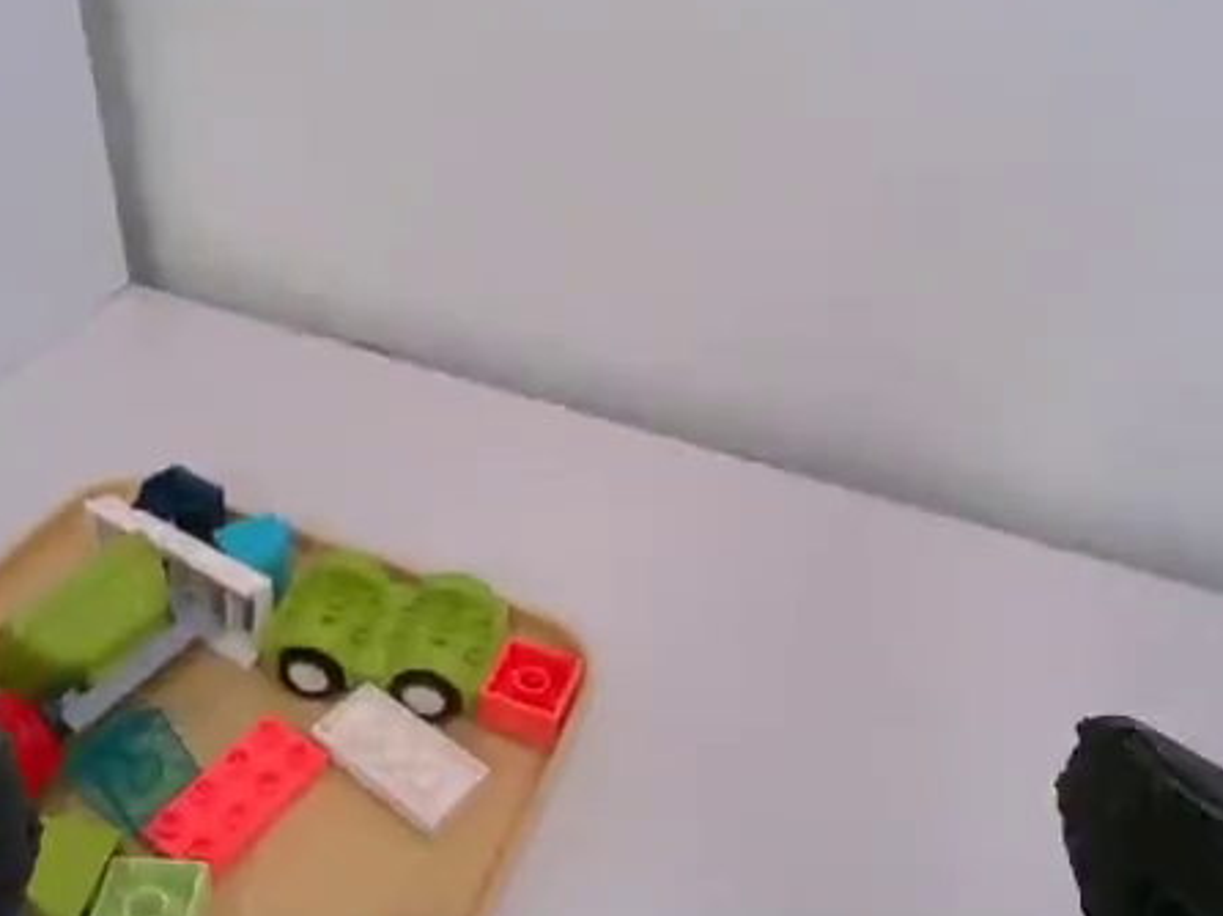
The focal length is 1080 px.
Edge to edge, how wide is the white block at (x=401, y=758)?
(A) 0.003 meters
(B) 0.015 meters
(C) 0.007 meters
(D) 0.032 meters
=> D
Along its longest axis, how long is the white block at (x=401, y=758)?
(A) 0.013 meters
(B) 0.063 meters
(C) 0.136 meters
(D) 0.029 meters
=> B
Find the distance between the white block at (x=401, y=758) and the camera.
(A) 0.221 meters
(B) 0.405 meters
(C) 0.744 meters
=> B
